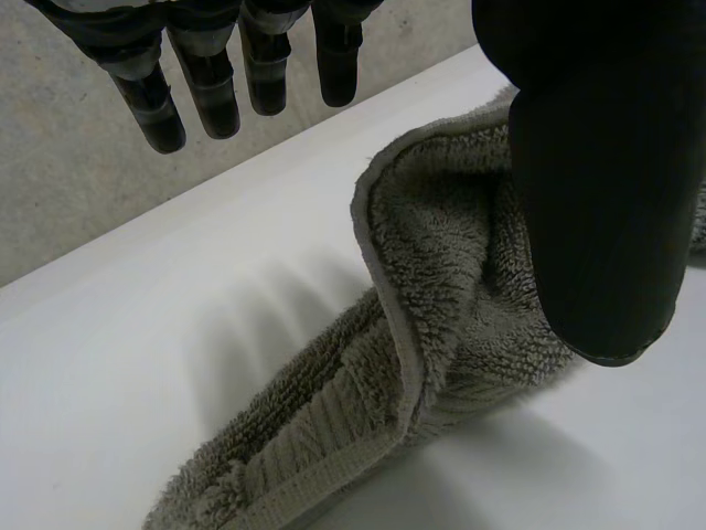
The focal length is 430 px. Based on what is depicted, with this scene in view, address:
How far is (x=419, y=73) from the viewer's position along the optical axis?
70.6 cm

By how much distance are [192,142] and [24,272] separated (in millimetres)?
266

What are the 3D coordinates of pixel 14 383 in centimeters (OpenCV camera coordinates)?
(-22.9, 7.8, 29.0)

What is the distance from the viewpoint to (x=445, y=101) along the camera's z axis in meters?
0.589

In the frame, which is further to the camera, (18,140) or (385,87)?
(385,87)

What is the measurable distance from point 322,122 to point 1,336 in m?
0.478

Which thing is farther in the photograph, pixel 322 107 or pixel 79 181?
pixel 322 107

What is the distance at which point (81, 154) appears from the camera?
52.9 cm

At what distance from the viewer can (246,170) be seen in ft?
1.854

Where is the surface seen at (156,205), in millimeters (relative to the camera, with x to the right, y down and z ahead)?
(-269, -85, 585)

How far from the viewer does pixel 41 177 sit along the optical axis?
517 mm

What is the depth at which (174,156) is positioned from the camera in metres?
0.579

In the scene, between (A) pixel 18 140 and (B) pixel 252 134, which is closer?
(A) pixel 18 140

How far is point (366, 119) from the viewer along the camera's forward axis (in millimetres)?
603

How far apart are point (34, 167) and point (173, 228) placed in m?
0.213

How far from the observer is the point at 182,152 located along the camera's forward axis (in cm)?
58.3

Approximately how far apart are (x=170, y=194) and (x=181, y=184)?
0.020m

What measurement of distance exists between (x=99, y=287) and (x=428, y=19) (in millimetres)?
622

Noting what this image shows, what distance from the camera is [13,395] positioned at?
0.911ft

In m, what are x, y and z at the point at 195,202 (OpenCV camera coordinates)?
(-0.187, -0.078, 0.511)

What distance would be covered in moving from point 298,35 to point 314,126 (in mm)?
124
